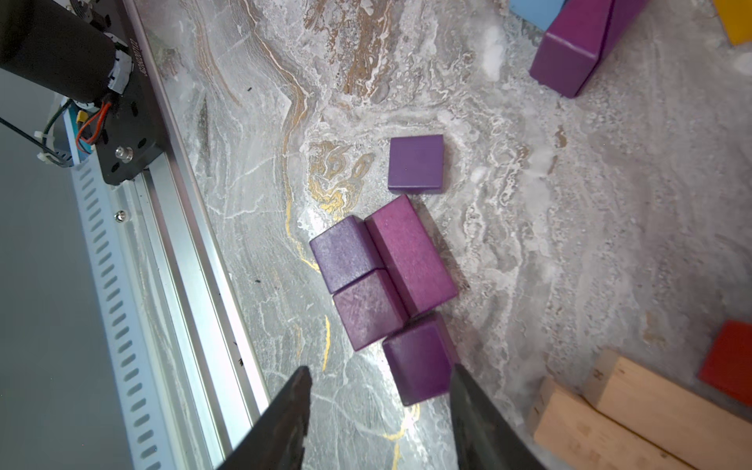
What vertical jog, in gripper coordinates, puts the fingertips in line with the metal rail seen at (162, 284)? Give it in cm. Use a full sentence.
In the gripper frame, the vertical correction needed to align with the metal rail seen at (162, 284) is 4.5 cm down.
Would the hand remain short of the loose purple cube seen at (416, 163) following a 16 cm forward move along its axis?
No
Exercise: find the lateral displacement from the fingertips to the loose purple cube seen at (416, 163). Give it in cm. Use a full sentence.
Measured sideways from the fingers, the position of the loose purple cube seen at (416, 163) is 2.1 cm right.
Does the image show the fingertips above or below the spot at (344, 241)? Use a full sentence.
The fingertips appear below the spot at (344, 241) in the image.
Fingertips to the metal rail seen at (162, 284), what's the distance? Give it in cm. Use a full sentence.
The Euclidean distance from the gripper fingertips to the metal rail seen at (162, 284) is 21.1 cm.
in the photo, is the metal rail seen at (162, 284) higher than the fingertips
Yes.
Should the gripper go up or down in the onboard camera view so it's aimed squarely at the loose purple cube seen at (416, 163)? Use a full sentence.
Seen from the hand camera, aiming at the loose purple cube seen at (416, 163) calls for a shift up.
